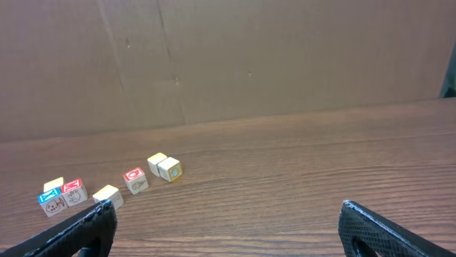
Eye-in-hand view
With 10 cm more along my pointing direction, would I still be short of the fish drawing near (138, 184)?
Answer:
yes
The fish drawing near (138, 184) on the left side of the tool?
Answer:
yes
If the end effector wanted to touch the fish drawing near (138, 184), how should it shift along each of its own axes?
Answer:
15.6 cm left, 18.8 cm down, 25.4 cm forward
